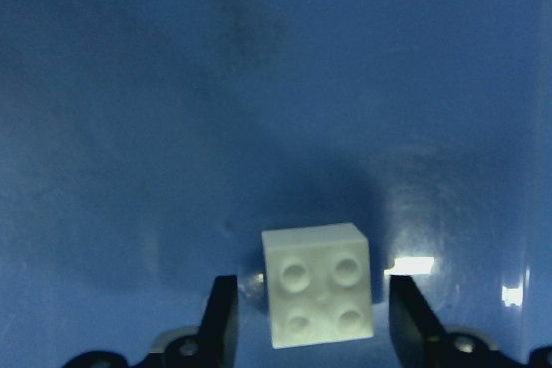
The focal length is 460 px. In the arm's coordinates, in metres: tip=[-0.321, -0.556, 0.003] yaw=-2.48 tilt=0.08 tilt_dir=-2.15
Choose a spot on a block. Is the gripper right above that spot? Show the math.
Block: at (317, 266)
Going straight down, the gripper lands at: (317, 296)
Error right in the image ≈ -0.002 m
Error up in the image ≈ 0.017 m
Image right, in the arm's axes = (cos(yaw), sin(yaw)) = (cos(-2.48), sin(-2.48)) = (-0.789, -0.614)
Image up, in the arm's axes = (-sin(yaw), cos(yaw)) = (0.614, -0.789)
Move = error right × image right + error up × image up = -0.002 × (-0.789, -0.614) + 0.017 × (0.614, -0.789) = (0.012, -0.012) m
Target = tip + move = (-0.321, -0.556) + (0.012, -0.012) = (-0.309, -0.568) m
Distance to move = √(0.012² + (-0.012)²) = 0.017 m
Lined up (within 0.02 m)? 0.017 < 0.02, so yes
